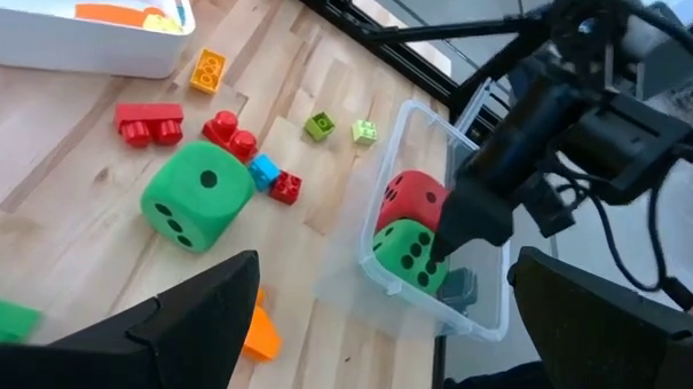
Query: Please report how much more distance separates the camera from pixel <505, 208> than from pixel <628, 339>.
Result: ~24.7 centimetres
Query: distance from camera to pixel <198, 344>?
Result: ~7.3 centimetres
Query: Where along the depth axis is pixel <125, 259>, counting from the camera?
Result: ~35.0 centimetres
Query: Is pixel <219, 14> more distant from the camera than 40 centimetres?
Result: Yes
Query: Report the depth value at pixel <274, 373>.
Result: ~37.4 centimetres
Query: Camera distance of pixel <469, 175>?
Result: ~36.3 centimetres
